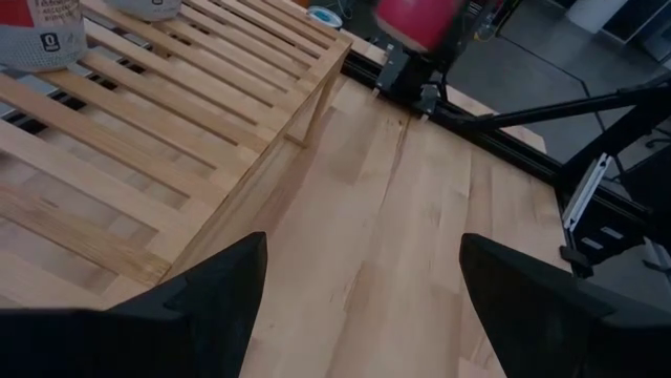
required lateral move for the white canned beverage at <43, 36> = Left.
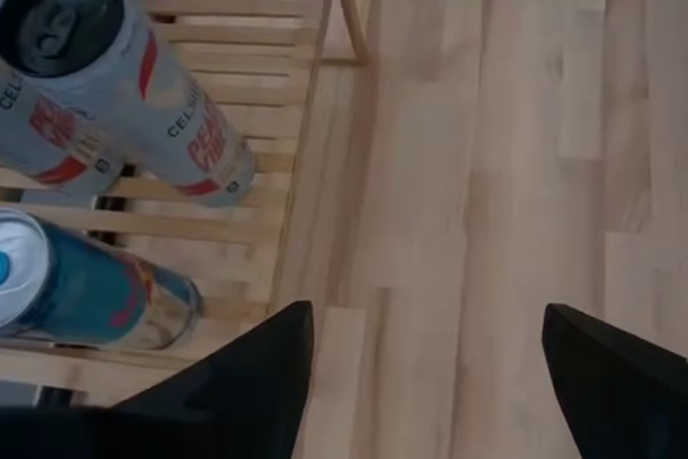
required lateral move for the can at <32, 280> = Left.
